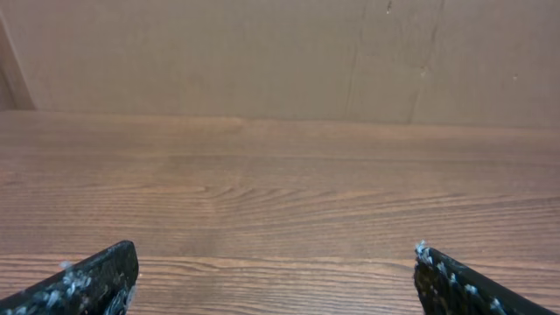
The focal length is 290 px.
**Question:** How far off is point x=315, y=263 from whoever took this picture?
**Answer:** 11.8 inches

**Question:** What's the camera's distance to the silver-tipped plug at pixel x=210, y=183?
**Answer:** not in this picture

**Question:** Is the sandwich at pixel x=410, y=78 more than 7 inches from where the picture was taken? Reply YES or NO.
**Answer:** no sandwich visible

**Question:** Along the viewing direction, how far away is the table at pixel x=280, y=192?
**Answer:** 15.7 inches

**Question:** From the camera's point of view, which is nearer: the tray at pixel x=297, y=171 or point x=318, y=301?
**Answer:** not in view

